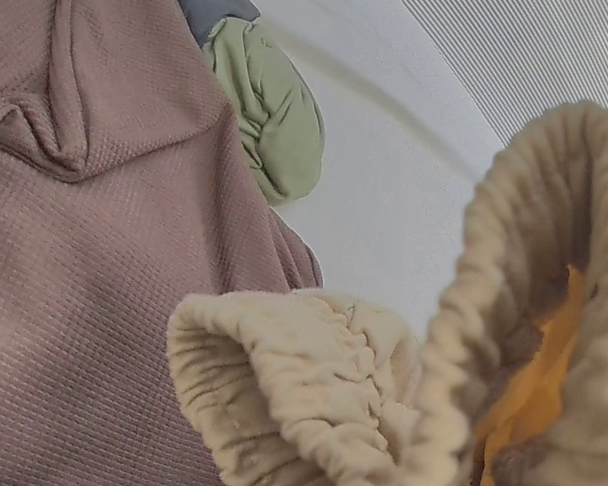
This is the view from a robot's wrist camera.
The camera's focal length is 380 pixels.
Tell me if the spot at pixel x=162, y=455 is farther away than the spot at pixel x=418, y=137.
No
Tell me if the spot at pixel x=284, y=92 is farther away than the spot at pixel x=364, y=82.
No
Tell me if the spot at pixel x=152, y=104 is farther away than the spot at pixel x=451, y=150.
No
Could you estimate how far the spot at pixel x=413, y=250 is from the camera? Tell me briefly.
Its depth is about 0.350 metres.
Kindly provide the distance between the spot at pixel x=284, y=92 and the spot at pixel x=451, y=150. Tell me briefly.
0.398 metres
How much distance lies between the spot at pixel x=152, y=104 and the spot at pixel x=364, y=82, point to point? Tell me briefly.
Roughly 0.328 metres in a straight line.
